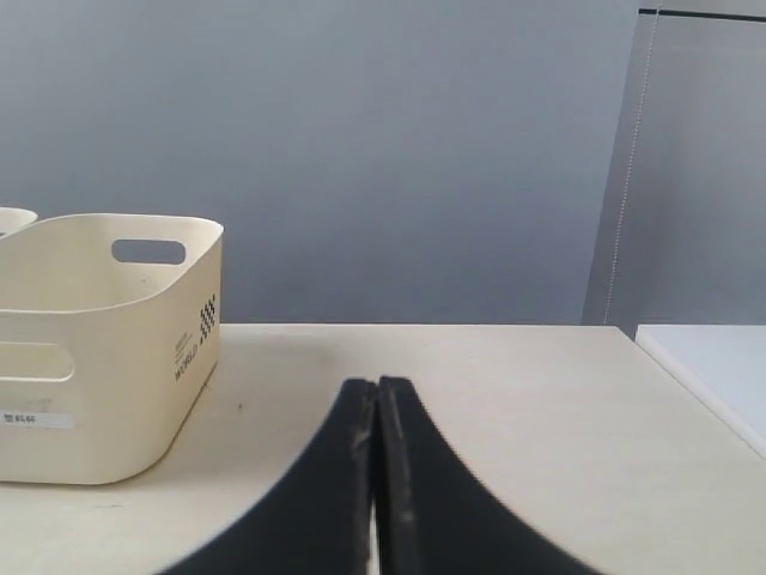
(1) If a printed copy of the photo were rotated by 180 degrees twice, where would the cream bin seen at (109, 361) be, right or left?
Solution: left
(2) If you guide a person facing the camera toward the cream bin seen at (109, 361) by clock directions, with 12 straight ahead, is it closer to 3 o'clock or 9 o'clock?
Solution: 3 o'clock
